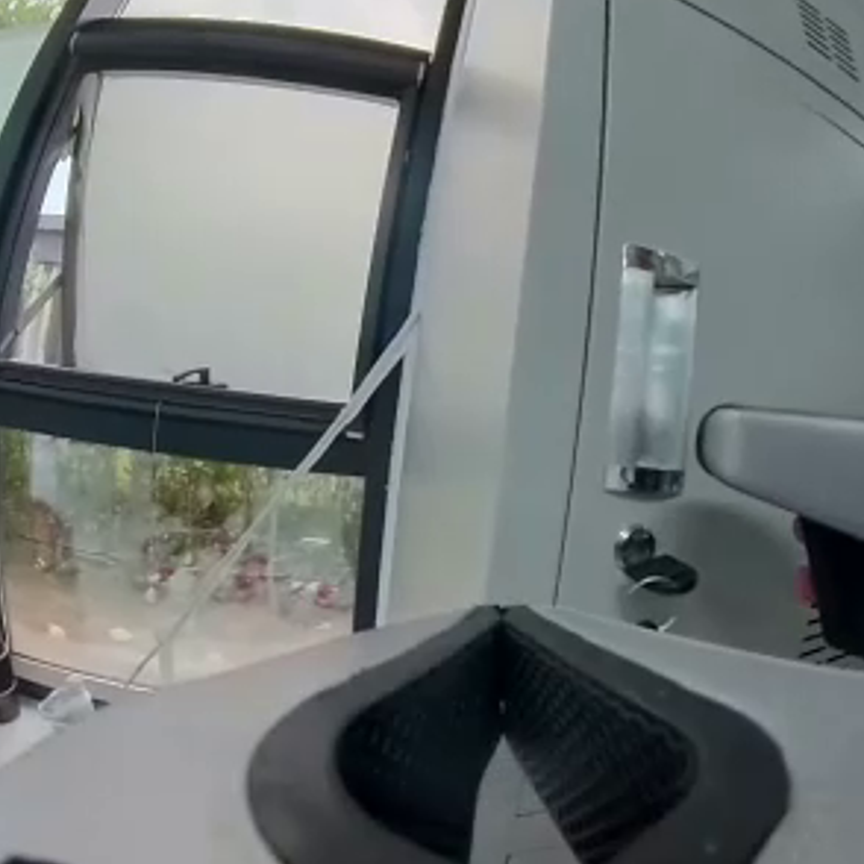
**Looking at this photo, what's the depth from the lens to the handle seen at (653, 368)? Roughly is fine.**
18 centimeters

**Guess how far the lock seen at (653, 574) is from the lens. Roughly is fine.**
16 centimeters

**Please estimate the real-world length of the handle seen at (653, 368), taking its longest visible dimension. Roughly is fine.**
10 centimeters

